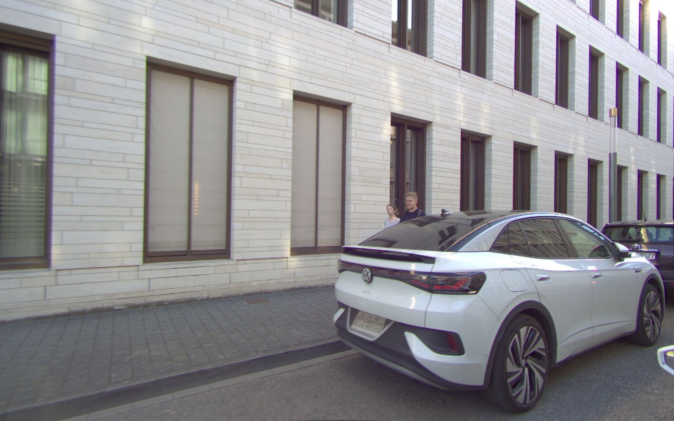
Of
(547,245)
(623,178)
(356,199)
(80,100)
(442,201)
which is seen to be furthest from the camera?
(623,178)

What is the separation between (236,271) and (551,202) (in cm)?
1126

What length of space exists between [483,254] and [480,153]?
7883 millimetres

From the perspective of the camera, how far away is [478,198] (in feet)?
32.6

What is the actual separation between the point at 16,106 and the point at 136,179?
72.8 inches

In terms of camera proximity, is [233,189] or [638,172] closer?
[233,189]

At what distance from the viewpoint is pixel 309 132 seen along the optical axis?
6908 mm

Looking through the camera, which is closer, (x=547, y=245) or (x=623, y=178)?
(x=547, y=245)

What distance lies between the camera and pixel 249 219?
19.8 ft

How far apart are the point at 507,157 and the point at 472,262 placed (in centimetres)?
876

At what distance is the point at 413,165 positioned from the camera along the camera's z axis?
8757 millimetres

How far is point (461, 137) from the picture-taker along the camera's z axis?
9.57 m

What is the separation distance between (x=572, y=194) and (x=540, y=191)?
2.11 metres

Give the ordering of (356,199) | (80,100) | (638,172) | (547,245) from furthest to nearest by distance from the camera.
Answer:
(638,172) > (356,199) > (80,100) > (547,245)

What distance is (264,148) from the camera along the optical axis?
6175 mm

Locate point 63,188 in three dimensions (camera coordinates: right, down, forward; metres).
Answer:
(-3.72, -0.31, 4.66)

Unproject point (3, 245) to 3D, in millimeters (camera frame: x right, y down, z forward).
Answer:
(-4581, 420, 4707)

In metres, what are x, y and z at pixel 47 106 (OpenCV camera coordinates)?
(-4.03, -1.42, 4.77)

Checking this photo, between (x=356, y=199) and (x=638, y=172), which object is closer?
(x=356, y=199)

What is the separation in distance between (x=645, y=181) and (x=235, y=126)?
19.3 metres

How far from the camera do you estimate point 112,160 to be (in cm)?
493

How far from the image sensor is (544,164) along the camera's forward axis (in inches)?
449

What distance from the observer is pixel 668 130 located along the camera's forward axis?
61.6ft
